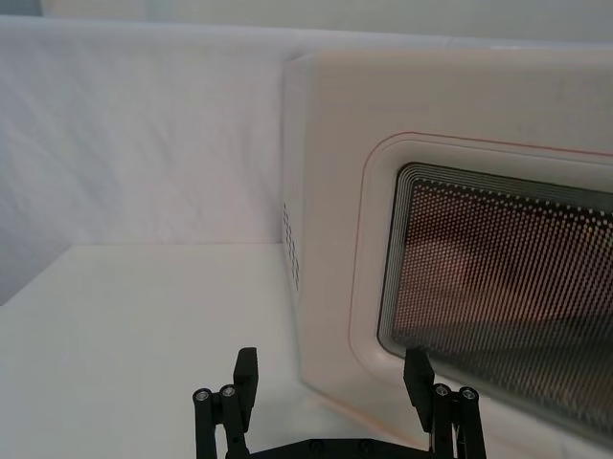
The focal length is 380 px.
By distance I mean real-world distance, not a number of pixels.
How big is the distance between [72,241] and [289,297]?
13.67 inches

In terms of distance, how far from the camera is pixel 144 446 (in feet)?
0.891

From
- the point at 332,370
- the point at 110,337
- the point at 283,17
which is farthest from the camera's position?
the point at 283,17

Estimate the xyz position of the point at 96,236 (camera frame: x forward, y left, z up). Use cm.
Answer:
(55.6, 31.4, -1.0)

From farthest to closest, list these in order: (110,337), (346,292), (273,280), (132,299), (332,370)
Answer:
1. (273,280)
2. (132,299)
3. (110,337)
4. (332,370)
5. (346,292)

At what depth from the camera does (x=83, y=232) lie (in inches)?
21.75

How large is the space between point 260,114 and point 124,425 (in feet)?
1.256

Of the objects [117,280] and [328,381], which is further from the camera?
[117,280]

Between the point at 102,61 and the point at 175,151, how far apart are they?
0.445ft

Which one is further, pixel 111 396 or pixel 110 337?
pixel 110 337

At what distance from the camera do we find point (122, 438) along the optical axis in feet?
0.905

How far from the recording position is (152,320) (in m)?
0.398

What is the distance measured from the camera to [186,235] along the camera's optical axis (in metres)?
0.568

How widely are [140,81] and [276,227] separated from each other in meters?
0.266

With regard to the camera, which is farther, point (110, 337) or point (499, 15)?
point (499, 15)

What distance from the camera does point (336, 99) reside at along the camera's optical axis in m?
0.214

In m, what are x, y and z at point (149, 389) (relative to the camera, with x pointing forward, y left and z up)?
(0.317, 0.134, -0.135)

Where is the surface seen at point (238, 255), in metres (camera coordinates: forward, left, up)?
(0.541, 0.102, -0.037)

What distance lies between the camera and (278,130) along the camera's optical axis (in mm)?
518

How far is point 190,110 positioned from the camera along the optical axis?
497 mm

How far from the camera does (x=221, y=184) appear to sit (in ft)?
1.781

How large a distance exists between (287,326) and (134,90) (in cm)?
35.3

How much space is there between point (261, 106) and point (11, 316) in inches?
14.59
